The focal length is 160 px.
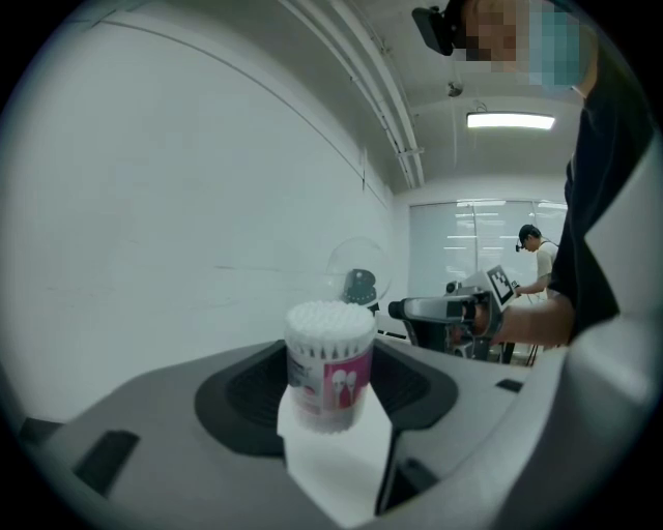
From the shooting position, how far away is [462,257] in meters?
1.988

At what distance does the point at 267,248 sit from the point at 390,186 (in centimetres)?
263.7

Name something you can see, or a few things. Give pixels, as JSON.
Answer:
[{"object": "pink label", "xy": [329, 365]}]

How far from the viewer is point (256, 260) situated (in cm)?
68.3

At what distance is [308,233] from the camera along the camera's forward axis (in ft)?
3.137

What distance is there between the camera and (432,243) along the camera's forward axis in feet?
7.443

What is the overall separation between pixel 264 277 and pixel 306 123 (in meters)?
1.100

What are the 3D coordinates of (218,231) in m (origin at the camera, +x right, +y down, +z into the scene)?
(-0.449, -0.133, 0.535)

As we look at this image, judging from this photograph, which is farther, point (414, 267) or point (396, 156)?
point (414, 267)

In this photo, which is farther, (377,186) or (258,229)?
(377,186)

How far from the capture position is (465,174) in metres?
1.919

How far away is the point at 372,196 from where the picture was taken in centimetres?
181.6

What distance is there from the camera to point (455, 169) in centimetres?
201.5

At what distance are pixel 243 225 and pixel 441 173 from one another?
312.6cm

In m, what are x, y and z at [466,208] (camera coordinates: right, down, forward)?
(2.183, -0.904, 1.958)

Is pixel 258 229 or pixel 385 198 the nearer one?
pixel 258 229

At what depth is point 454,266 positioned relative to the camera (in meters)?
2.054

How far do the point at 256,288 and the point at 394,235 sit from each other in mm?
2499
